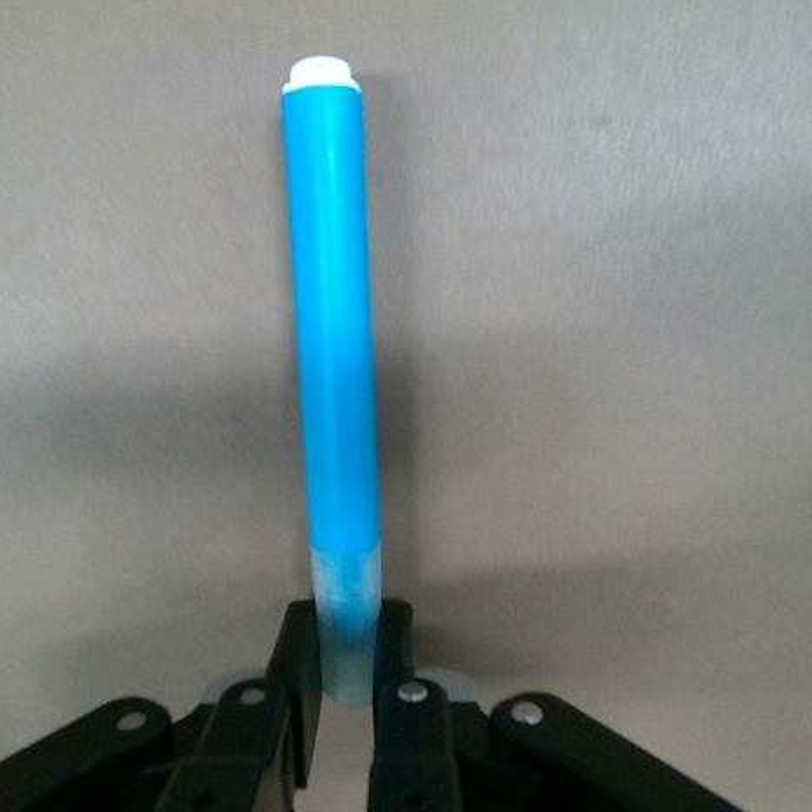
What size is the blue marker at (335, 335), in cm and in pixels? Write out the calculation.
Actual span ≈ 12.8 cm
Edges: (318, 56), (359, 704)
Span in pixels = sqrt((359 - 318)^2 + (704 - 56)^2) = 649 px
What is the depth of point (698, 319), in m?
0.143
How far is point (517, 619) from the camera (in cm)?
15.8
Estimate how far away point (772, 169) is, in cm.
13.7
